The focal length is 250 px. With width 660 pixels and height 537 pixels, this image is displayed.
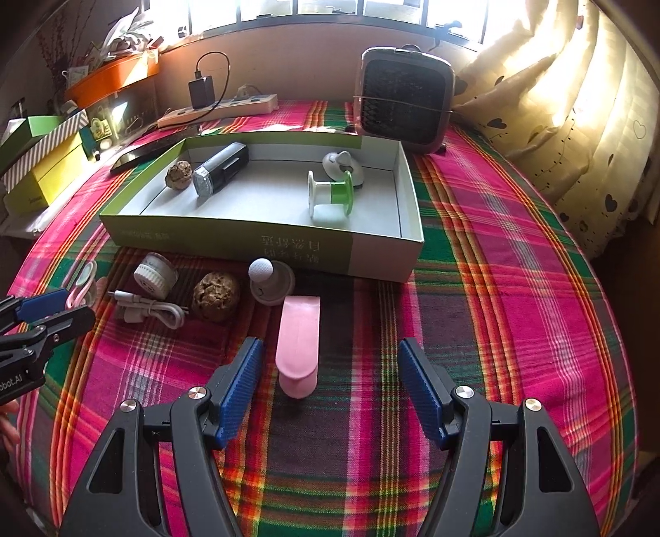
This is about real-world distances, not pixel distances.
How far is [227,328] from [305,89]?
547 mm

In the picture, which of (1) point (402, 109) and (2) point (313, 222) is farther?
(1) point (402, 109)

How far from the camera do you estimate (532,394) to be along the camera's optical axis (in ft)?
0.337

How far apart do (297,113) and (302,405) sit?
0.434m

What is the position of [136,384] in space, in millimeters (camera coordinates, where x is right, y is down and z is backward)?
(-106, 60, -102)

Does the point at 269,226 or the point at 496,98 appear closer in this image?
the point at 269,226

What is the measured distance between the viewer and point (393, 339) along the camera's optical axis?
129 millimetres

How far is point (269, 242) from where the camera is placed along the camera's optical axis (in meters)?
0.135

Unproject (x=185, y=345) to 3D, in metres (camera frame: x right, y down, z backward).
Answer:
(-0.078, 0.037, -0.120)

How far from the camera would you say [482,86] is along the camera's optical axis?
0.324 metres

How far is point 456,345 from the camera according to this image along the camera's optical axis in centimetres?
12.6

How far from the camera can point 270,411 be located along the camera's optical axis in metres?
0.103

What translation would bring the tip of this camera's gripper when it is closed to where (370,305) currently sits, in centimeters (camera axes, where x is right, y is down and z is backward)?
(2.3, -2.1, -1.3)

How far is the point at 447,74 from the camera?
0.188 meters

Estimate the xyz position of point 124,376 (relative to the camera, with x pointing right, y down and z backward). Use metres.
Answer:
(-0.118, 0.057, -0.103)

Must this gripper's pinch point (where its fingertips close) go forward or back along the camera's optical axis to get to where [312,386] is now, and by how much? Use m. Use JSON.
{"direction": "back", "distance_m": 0.028}

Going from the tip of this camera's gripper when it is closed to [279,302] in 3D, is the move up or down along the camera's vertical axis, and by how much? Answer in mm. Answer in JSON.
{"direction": "up", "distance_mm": 23}

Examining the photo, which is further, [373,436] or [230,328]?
[230,328]

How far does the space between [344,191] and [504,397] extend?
16.6cm

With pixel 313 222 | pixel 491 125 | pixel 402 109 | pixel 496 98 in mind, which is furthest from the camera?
pixel 491 125

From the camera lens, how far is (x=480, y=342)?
12.7 centimetres

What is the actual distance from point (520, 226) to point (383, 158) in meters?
0.157

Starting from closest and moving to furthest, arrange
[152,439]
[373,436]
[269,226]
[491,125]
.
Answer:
[152,439] → [373,436] → [269,226] → [491,125]

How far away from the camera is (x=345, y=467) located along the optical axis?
0.088 m

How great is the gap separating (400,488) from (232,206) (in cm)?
21.8

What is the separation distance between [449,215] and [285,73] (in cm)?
49.8

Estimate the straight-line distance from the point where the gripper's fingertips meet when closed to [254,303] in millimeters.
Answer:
49
